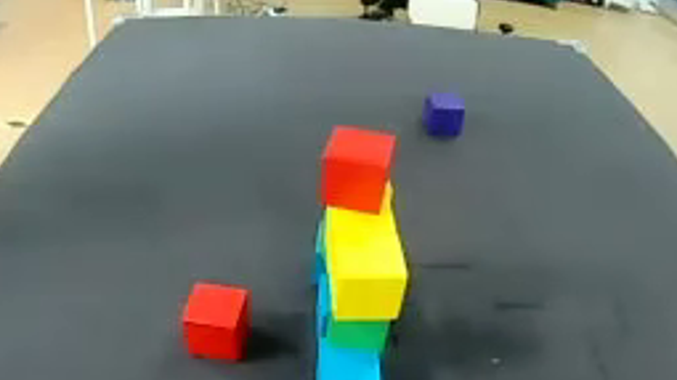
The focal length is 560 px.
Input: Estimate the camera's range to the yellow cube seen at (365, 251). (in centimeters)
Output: 25.3
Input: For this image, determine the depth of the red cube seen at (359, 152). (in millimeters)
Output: 262
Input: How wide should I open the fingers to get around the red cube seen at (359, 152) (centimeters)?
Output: 3.2
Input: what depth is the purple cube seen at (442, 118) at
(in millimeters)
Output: 509
